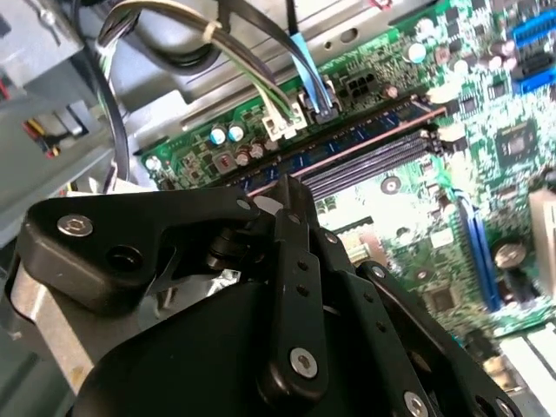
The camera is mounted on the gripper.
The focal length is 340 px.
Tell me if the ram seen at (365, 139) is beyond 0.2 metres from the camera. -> No.
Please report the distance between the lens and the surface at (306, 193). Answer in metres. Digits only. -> 0.15
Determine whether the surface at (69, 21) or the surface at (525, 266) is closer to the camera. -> surface at (69, 21)
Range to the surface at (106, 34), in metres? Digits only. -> 0.13
